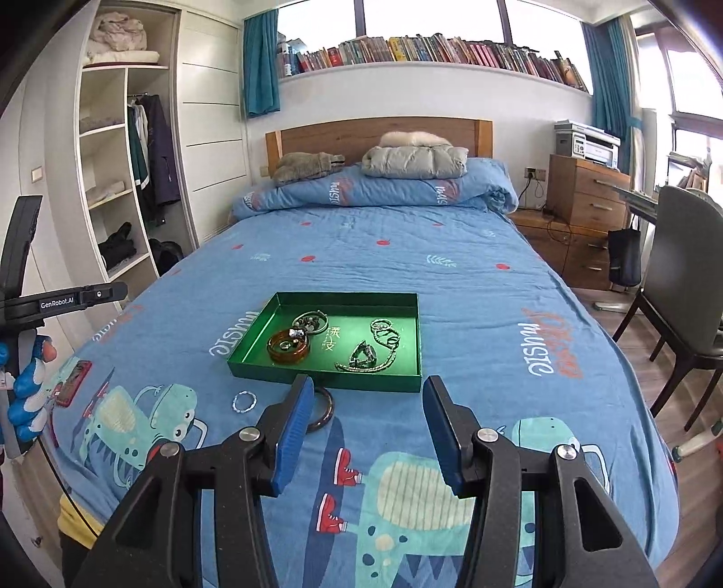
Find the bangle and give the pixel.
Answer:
(323, 410)

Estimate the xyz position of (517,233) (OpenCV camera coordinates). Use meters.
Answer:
(0.627, -0.315, 1.023)

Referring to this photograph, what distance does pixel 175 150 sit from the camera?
1139mm

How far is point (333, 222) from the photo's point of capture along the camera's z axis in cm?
115.4

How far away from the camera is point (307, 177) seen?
1385 millimetres

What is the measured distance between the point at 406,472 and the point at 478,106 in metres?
1.999

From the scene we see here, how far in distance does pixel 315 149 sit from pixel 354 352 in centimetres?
174.0

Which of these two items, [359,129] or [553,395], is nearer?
[553,395]

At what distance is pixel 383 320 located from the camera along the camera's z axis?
0.519m

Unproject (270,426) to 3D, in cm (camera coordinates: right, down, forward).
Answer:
(-3.2, 3.8, 8.1)

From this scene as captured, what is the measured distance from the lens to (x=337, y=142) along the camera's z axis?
1.638 meters

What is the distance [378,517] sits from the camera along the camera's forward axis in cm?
23.6

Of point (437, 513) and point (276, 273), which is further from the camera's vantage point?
point (276, 273)

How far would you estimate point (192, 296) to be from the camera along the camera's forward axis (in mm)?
672

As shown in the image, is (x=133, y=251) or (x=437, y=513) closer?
(x=437, y=513)

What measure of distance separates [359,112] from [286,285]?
1.541 metres

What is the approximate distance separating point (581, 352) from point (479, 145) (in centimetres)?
158.4

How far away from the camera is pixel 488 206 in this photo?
129.0 centimetres
